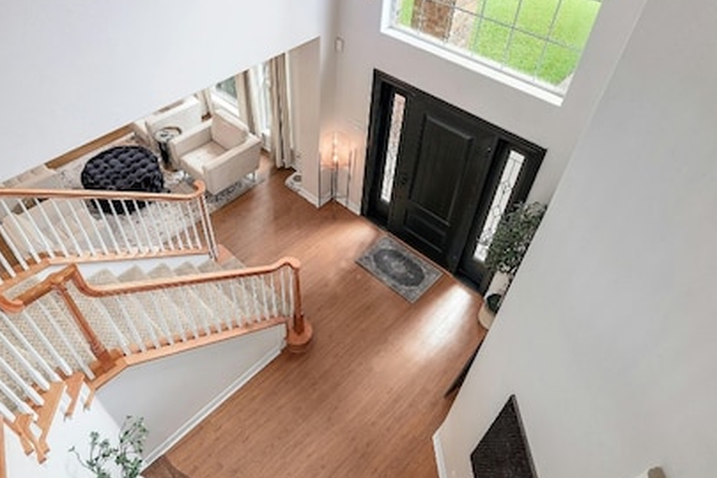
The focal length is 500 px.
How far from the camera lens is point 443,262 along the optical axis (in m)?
5.48

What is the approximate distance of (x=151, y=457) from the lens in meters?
3.82

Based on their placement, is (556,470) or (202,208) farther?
(202,208)

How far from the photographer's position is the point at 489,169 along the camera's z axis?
444cm

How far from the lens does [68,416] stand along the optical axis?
252 cm

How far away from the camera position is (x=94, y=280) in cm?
389

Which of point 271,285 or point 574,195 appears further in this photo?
point 271,285

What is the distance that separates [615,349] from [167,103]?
3285 mm

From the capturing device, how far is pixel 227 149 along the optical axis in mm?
6361

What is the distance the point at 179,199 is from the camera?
14.5ft

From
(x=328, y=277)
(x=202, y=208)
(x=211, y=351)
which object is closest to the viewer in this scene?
(x=211, y=351)

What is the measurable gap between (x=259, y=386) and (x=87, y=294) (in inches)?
80.0

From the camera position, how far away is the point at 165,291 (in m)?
3.31

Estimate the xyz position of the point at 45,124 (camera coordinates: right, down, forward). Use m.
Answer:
(-2.04, -0.74, 3.03)

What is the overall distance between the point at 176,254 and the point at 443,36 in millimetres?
3061

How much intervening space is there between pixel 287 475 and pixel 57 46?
11.1 ft

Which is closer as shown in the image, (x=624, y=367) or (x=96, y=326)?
(x=624, y=367)

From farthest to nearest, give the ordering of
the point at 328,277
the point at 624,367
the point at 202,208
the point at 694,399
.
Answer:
the point at 328,277
the point at 202,208
the point at 624,367
the point at 694,399

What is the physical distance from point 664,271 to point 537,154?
250 centimetres

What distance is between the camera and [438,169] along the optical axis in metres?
4.85

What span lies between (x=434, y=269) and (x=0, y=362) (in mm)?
4136

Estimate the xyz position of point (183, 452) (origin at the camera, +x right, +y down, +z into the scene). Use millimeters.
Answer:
(-1397, 1671, 3911)

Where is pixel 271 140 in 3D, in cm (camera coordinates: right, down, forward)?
(-117, -131, 642)
